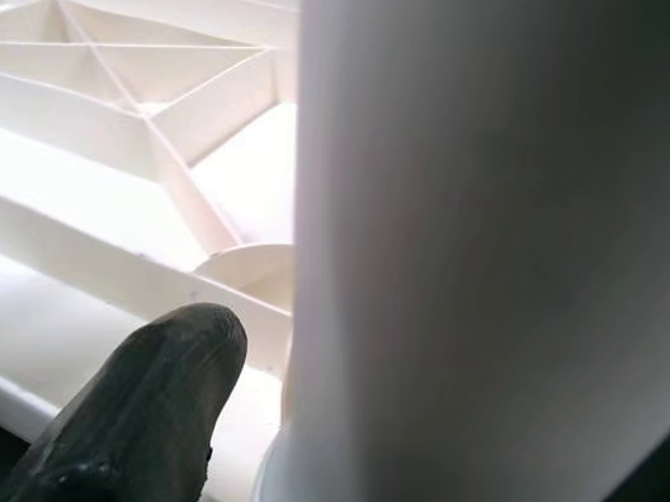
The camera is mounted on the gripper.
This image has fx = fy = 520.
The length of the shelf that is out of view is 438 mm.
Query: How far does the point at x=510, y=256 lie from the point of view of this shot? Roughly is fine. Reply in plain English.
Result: The depth at the point at x=510, y=256 is 5 cm.
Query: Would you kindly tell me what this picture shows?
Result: It shows a close-up of a pale ribbed structure, with a dark rounded fingertip at the lower left and a large smooth grey-white shape filling the right side.
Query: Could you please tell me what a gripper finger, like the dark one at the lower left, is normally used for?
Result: It is normally used for grasping and holding objects.
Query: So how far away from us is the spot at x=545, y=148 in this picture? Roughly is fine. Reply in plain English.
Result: In this image, the depth of the spot at x=545, y=148 is roughly 4 cm.
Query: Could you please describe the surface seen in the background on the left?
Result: It is a white or cream surface with raised ribs that cross one another.
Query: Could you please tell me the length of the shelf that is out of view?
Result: The shelf that is out of view is 438 mm long.
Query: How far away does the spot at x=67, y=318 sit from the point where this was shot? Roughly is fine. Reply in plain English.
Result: Judging by eye, the spot at x=67, y=318 is 16 cm from the camera.
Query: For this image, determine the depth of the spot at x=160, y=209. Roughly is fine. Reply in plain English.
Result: The range from the camera to the spot at x=160, y=209 is 20 cm.
